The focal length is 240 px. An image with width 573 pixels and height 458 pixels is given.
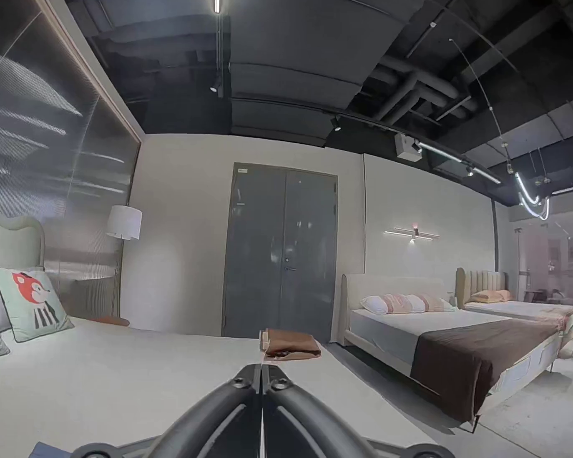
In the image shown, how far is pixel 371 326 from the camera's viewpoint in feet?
7.34

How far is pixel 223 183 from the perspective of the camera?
2.98 meters

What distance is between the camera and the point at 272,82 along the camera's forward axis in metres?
2.18

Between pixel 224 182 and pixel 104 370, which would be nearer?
pixel 104 370

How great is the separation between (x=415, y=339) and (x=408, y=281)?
5.634 feet

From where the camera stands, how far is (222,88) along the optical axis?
2101mm

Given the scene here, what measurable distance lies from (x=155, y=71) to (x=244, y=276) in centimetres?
330.2

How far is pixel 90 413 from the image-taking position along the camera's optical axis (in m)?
0.32

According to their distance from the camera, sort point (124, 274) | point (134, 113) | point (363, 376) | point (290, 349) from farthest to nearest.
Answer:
point (134, 113), point (124, 274), point (363, 376), point (290, 349)

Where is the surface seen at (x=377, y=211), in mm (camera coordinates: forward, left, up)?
(3364, -1342, 283)

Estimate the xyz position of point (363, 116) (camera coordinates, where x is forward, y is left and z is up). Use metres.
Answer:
(2.660, -0.945, 1.405)

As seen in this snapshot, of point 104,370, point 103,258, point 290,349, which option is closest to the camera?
point 104,370

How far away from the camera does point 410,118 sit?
11.947 ft

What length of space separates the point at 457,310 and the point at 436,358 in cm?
207.9

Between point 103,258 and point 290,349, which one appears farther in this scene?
point 103,258

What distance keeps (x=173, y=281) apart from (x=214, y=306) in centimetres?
59.8

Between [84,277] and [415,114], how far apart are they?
17.121ft

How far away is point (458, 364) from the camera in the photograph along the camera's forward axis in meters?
1.06

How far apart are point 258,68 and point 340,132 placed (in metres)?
1.90

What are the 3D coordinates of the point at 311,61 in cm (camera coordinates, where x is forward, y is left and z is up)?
(186.0, -25.3, 155.1)

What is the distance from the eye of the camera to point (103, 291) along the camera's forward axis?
6.674 feet

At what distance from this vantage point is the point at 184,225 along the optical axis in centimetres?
277.4

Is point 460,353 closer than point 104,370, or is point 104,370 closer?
point 104,370
